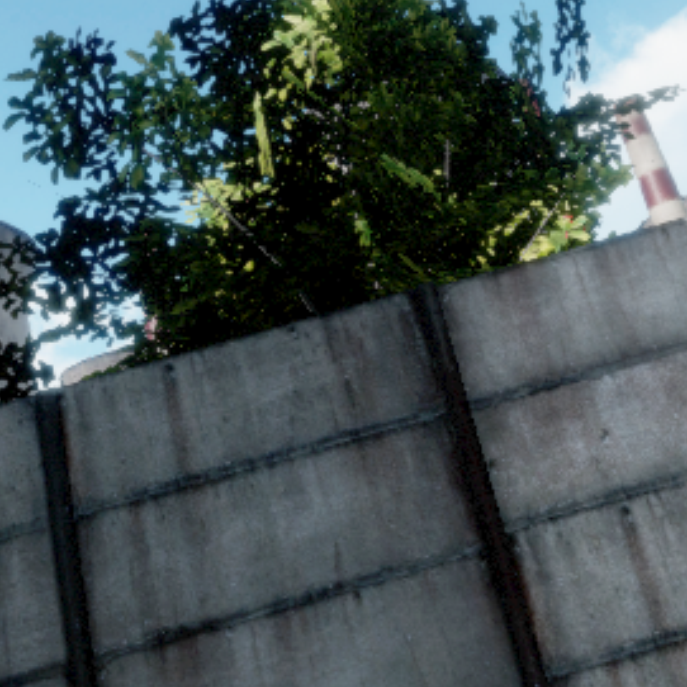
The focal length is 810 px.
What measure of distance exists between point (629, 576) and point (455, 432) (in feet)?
5.03

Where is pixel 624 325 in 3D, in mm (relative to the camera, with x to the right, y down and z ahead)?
(2122, -144, 5877)

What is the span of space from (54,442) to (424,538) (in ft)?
9.03

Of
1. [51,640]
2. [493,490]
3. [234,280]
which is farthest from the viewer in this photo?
[234,280]

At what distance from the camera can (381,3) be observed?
37.5 ft

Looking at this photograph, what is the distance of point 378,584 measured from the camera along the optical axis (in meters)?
5.76

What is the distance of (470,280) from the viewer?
20.2 ft

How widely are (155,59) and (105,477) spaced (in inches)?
208

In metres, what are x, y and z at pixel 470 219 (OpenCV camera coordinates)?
(1.61, -1.58, 9.90)

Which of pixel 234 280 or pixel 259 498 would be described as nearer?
pixel 259 498

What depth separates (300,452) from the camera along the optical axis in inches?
236

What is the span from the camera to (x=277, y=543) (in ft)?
19.4

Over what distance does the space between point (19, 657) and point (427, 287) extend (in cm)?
375

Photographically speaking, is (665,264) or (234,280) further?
(234,280)

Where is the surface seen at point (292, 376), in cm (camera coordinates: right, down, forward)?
(-34, 21, 610)

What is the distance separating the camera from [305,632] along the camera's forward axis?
5.79 meters

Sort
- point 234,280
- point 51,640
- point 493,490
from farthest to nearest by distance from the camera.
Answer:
point 234,280
point 51,640
point 493,490

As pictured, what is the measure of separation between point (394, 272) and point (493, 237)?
4.86ft

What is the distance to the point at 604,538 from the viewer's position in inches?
221

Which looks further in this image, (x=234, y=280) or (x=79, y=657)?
(x=234, y=280)

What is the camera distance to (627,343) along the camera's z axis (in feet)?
19.2

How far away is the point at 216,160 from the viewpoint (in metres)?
11.9

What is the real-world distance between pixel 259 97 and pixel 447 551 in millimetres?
7848
